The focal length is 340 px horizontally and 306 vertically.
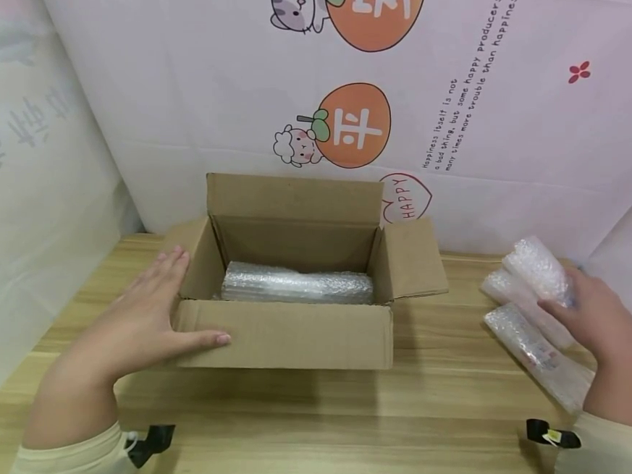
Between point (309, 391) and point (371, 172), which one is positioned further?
point (371, 172)

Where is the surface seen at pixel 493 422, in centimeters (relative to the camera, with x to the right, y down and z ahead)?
(25.5, 29.7, 47.6)

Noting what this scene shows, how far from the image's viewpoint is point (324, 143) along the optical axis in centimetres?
59.1

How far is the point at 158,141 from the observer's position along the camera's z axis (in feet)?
2.07

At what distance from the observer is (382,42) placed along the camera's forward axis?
46.7 centimetres

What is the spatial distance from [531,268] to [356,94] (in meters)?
0.41

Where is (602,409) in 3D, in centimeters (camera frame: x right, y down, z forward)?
(32.8, 22.1, 36.8)

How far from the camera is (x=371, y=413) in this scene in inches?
19.09

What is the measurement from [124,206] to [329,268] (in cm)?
45.9

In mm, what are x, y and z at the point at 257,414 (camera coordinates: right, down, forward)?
(-79, 273, 487)

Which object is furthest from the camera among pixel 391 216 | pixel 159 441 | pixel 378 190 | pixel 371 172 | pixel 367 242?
pixel 391 216

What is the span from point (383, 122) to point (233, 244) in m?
0.33

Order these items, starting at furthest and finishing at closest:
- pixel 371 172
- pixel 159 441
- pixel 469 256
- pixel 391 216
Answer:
pixel 469 256
pixel 391 216
pixel 371 172
pixel 159 441

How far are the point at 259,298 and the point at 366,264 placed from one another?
0.20 meters

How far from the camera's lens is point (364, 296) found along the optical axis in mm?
524

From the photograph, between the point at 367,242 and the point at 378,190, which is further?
the point at 367,242

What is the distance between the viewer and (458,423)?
47.5 centimetres

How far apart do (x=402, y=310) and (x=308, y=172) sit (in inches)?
13.17

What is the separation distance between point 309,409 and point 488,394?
0.27 m

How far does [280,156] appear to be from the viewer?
2.025ft

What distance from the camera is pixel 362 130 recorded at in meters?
0.57

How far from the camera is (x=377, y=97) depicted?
0.53m

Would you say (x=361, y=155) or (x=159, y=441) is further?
(x=361, y=155)
